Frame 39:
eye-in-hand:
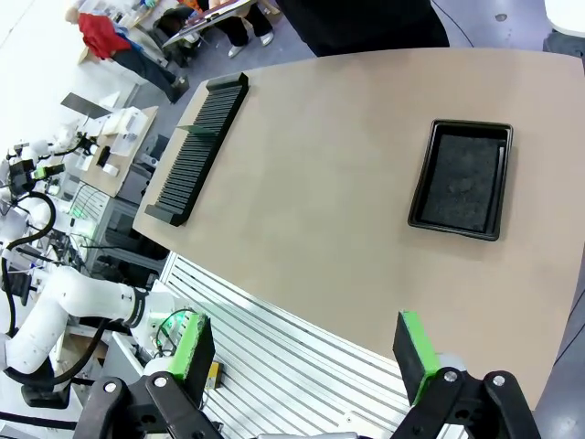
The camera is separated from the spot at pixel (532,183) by 40.1 cm.
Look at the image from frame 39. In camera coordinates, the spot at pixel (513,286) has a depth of 38.0 cm.
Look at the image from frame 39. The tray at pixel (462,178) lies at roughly 46.0 cm from the camera.
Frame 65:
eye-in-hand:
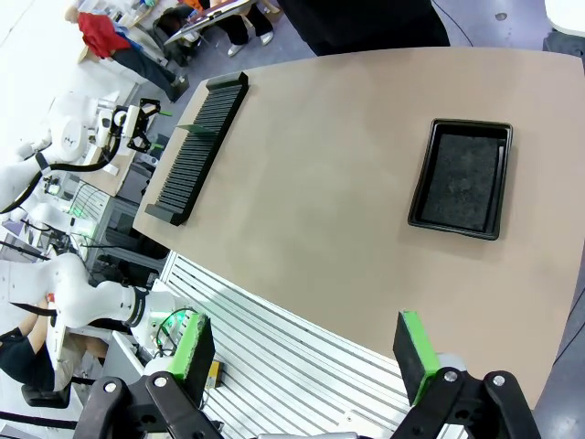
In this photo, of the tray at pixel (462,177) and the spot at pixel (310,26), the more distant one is the spot at pixel (310,26).
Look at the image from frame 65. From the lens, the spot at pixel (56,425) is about 38.9 cm away.
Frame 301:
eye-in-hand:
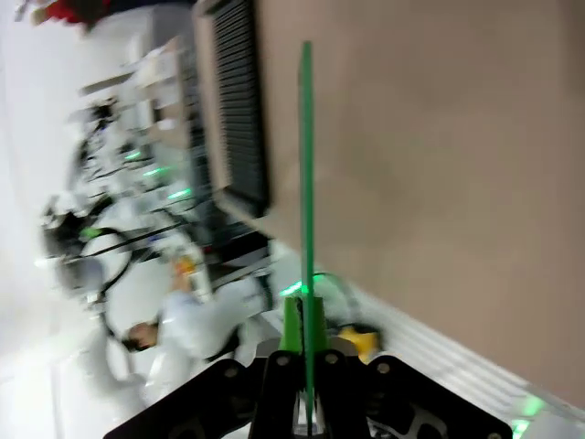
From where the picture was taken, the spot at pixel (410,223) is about 40.2 cm away.
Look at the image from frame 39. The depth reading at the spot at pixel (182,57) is 347.7 cm.
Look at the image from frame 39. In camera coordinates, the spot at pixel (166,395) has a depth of 8.5 cm.
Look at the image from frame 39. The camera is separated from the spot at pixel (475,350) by 38.3 cm.
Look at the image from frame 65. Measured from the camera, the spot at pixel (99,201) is 185.1 cm away.
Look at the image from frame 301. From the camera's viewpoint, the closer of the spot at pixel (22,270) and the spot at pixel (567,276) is the spot at pixel (567,276).
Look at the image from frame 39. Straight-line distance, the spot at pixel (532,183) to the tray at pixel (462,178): 11.6 cm.
